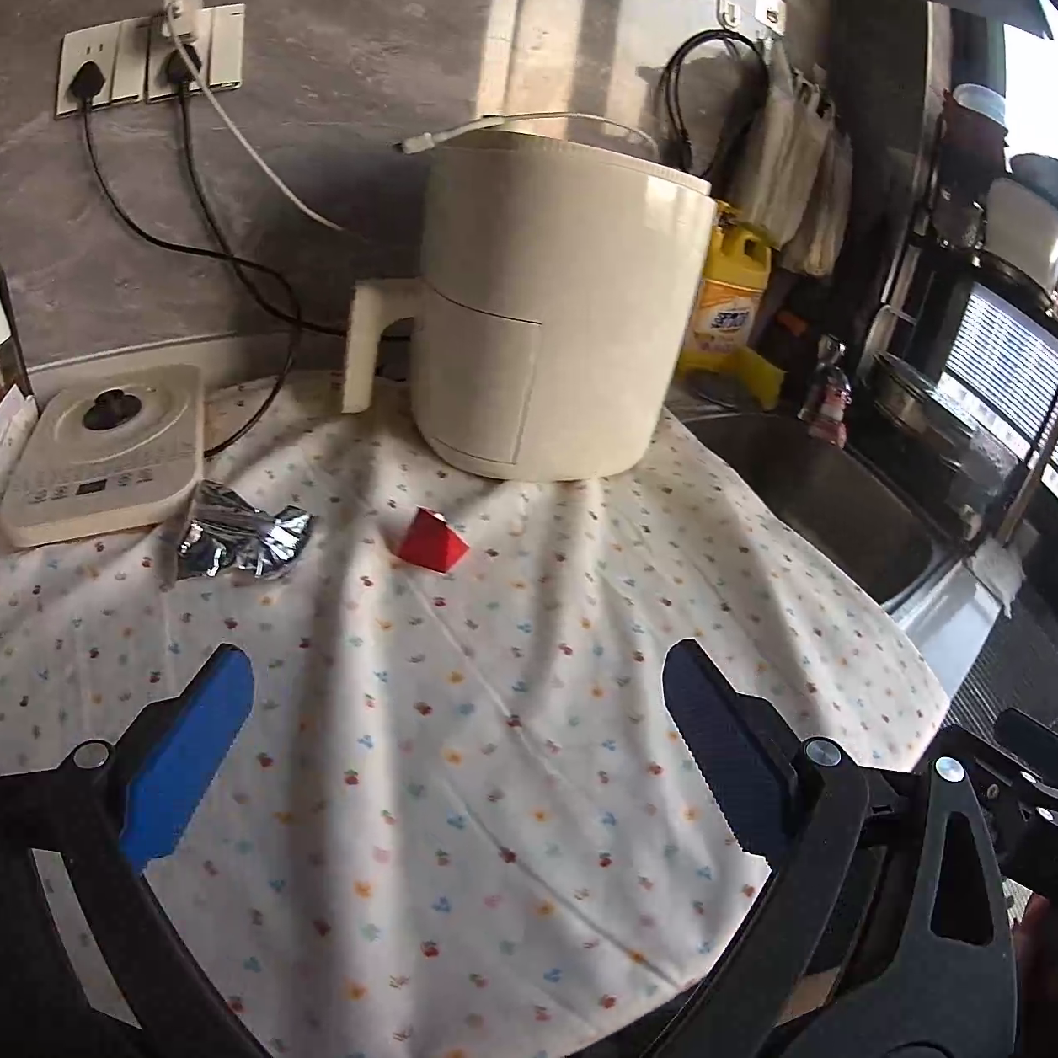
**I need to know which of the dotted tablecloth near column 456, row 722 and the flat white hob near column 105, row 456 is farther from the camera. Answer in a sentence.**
Of the dotted tablecloth near column 456, row 722 and the flat white hob near column 105, row 456, the more distant from the viewpoint is the flat white hob.

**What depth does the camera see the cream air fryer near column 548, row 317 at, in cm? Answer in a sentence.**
Measured from the camera, the cream air fryer near column 548, row 317 is 31.1cm away.

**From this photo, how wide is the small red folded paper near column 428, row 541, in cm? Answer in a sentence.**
The real width of the small red folded paper near column 428, row 541 is roughly 3.9cm.

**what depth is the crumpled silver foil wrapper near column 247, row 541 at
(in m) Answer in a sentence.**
The camera is separated from the crumpled silver foil wrapper near column 247, row 541 by 0.290m.

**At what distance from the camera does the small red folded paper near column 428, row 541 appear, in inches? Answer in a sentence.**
The camera is separated from the small red folded paper near column 428, row 541 by 12.3in.

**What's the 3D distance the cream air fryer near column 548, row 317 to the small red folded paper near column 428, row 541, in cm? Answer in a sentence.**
The distance from the cream air fryer near column 548, row 317 to the small red folded paper near column 428, row 541 is 16.0cm.

